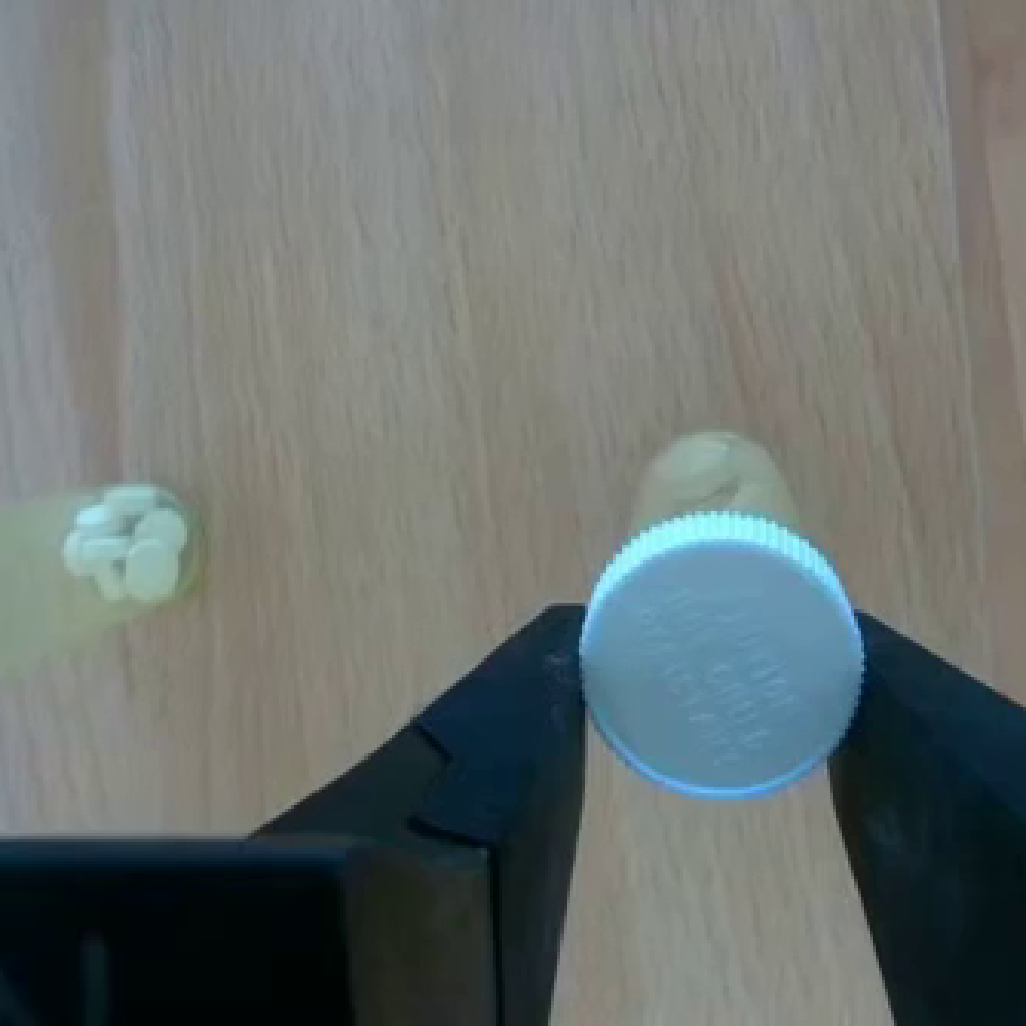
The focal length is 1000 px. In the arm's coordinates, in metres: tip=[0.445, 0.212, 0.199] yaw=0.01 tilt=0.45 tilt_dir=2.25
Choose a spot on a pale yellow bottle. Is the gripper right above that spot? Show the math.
Pale yellow bottle: pixel (718, 638)
Going straight down, the gripper lands at: (715, 658)
Gap right in the picture: about 0.005 m
Gap up in the picture: about 0.005 m
Picture right, in the arm's axes = (cos(yaw), sin(yaw)) = (cos(0.01), sin(0.01)) = (1.000, 0.010)
Picture up, in the arm's axes = (-sin(yaw), cos(yaw)) = (-0.010, 1.000)
Move = gap right * picture right + gap up * picture up = 0.005 * (1.000, 0.010) + 0.005 * (-0.010, 1.000) = (0.005, 0.005) m
New position = tip + move = (0.445, 0.212) + (0.005, 0.005) = (0.450, 0.217) m
Length of the move = sqrt(0.005^2 + 0.005^2) = 0.007 m
Lined up (within 0.02 m)? 0.007 < 0.02, so yes
